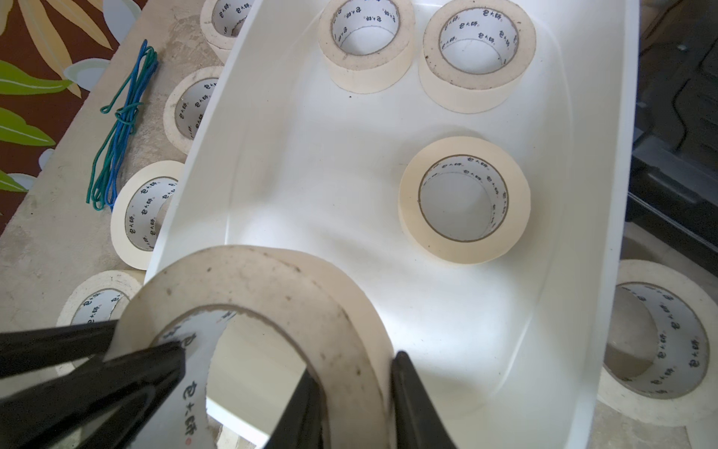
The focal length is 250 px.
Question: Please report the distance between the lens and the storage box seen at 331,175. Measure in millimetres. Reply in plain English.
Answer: The image puts the storage box seen at 331,175 at a depth of 296 millimeters.

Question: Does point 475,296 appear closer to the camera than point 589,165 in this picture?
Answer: no

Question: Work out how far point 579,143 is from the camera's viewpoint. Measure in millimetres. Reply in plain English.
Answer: Seen from the camera, point 579,143 lies at a depth of 212 millimeters.

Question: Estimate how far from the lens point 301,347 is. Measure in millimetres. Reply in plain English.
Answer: The distance between the lens and point 301,347 is 76 millimeters.

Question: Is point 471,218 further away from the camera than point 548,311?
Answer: yes

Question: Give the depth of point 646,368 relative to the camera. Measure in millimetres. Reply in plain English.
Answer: The z-distance from the camera to point 646,368 is 223 millimeters.

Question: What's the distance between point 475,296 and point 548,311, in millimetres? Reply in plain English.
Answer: Point 475,296 and point 548,311 sit about 62 millimeters from each other.

